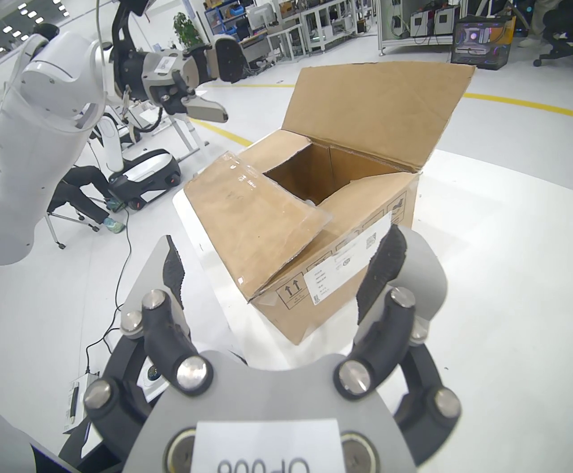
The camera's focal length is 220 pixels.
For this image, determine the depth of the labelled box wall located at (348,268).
26.6 centimetres
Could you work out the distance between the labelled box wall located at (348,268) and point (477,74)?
278.0 centimetres
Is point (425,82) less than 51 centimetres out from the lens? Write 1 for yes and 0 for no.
1
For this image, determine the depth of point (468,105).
153.7 centimetres
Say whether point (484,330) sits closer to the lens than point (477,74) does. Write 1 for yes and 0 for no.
1
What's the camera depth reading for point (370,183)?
27.2 centimetres
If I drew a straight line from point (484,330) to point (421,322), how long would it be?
28.3 centimetres
